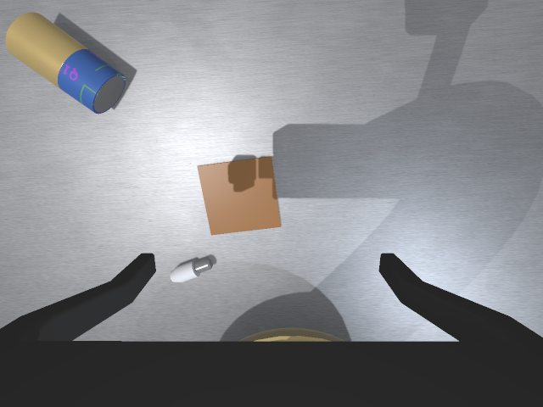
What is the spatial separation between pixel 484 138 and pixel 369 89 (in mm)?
97

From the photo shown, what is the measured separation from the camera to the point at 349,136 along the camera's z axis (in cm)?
23.4

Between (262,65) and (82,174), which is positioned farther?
(82,174)

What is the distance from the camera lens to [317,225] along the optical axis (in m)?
0.256

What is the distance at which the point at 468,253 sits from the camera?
26.1 centimetres

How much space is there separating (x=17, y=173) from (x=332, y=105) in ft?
0.838

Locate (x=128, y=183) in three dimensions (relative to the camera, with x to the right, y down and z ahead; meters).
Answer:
(-0.116, -0.016, 0.248)

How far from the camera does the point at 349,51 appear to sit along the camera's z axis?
0.217 m

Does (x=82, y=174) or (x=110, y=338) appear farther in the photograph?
(x=110, y=338)

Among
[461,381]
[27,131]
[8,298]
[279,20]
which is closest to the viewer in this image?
[461,381]

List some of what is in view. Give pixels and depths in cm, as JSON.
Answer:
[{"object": "tile", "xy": [240, 195], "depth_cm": 24.7}, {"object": "battery", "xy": [64, 62], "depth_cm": 19.2}, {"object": "plug", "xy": [190, 270], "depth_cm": 25.5}]

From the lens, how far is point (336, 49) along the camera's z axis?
8.54 inches

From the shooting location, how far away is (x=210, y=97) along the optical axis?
228 millimetres

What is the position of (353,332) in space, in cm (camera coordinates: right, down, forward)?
(7.7, 12.1, 28.7)

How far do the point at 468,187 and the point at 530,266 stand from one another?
0.096 metres

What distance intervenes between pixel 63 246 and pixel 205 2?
0.228m

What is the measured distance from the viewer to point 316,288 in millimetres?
274

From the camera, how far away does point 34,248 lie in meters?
0.266
